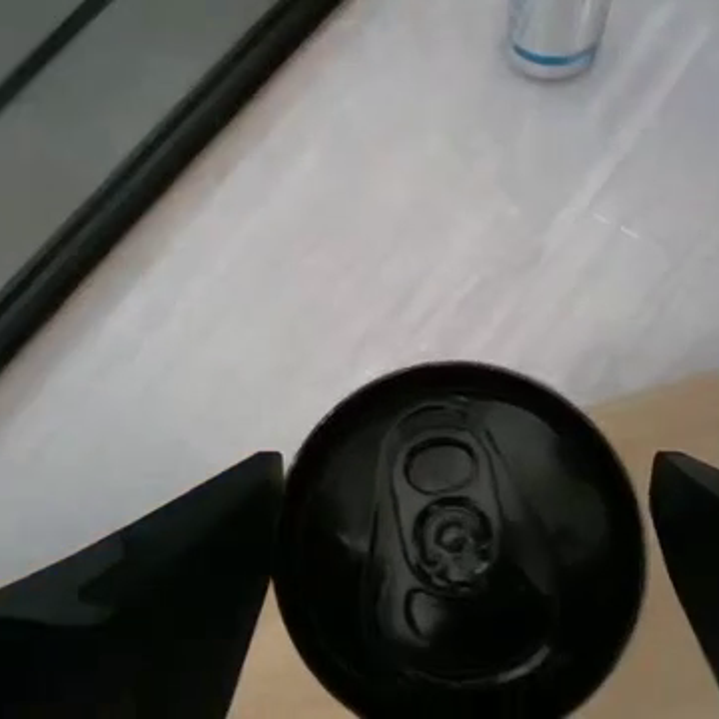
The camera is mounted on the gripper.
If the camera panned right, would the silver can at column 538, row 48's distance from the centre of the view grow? No.
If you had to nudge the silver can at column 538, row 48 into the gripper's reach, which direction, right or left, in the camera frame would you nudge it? Left.
